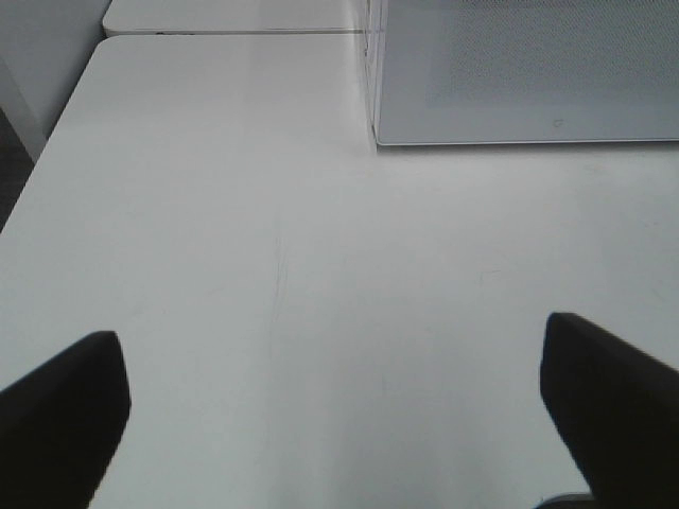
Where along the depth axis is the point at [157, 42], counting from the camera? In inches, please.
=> I'd estimate 28.8 in.
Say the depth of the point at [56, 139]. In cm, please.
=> Roughly 59.0 cm from the viewpoint.
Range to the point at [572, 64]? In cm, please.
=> It's 48.7 cm away.
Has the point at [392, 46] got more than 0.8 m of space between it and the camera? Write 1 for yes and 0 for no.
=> 0
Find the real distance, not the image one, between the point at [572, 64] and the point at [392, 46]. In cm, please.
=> Around 17.0 cm, point to point.
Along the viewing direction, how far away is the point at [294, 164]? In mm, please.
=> It's roughly 553 mm from the lens.
